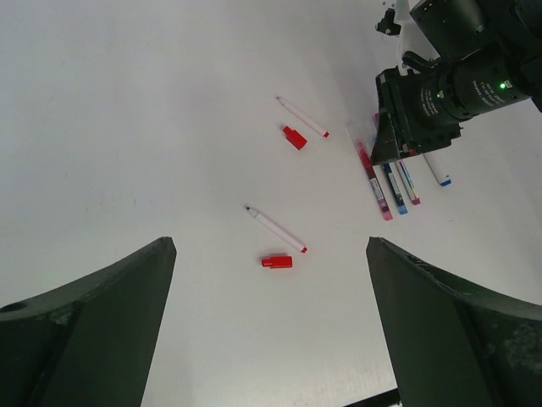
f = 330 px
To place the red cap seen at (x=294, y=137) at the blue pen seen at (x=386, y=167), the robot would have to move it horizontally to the right in the image.
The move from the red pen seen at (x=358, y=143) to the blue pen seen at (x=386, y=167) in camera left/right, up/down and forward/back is 3.7 cm to the right, 3.3 cm down and 0.6 cm back.
